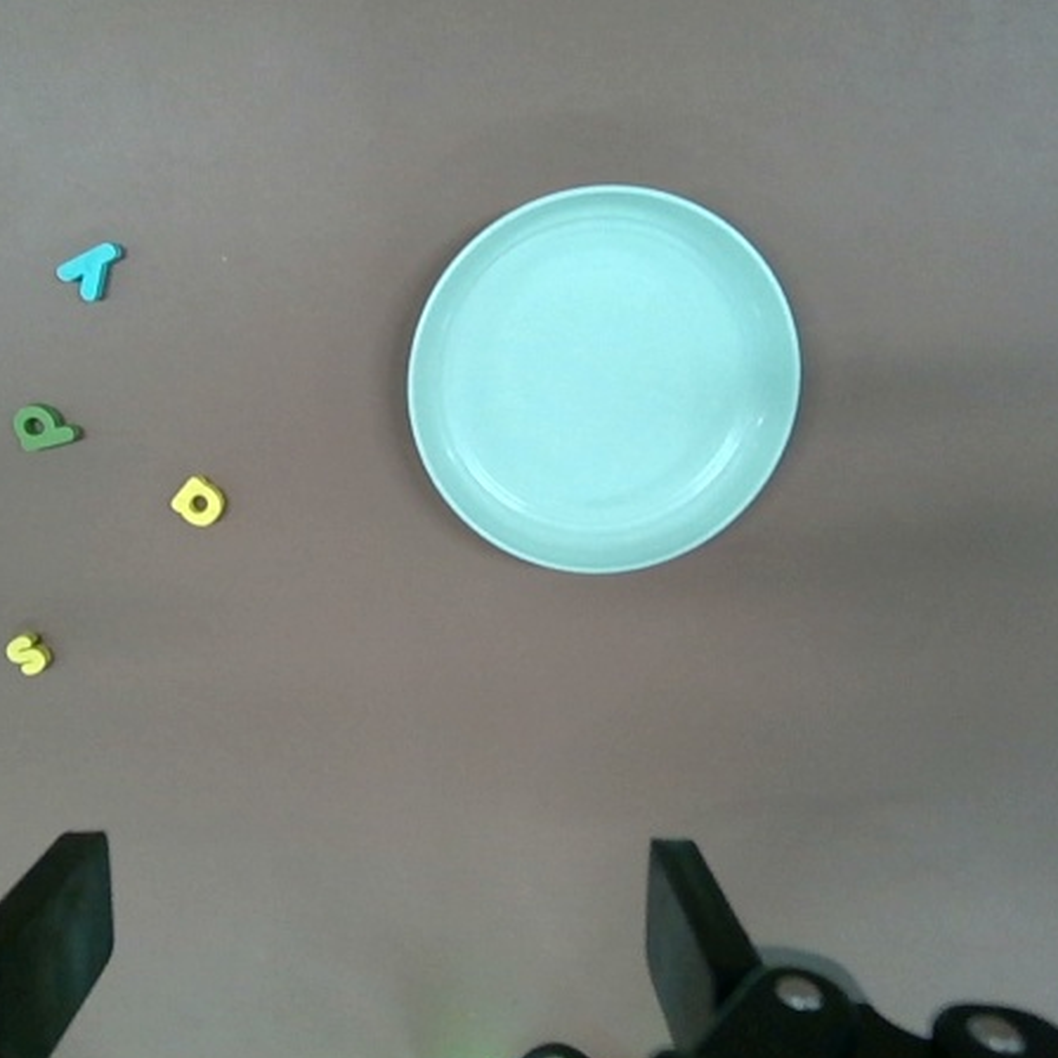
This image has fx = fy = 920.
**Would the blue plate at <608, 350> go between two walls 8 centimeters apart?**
No.

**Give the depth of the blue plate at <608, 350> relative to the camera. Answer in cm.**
I'd say 47.9 centimeters.

